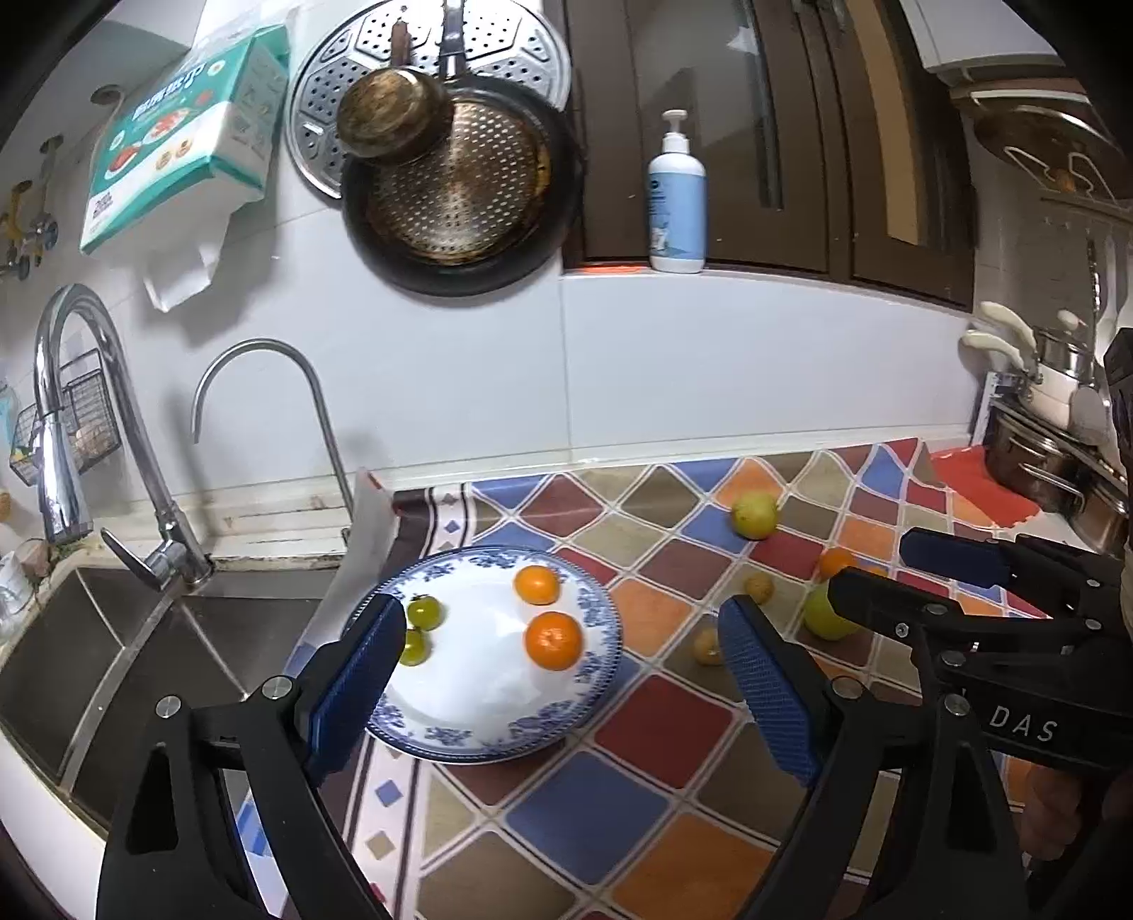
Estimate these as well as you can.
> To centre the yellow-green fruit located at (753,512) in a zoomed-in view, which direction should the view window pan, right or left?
Right.
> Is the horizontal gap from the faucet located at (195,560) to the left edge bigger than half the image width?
No.
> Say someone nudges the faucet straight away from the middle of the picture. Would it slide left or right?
Left.
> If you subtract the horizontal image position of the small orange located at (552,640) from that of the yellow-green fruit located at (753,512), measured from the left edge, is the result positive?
Yes.
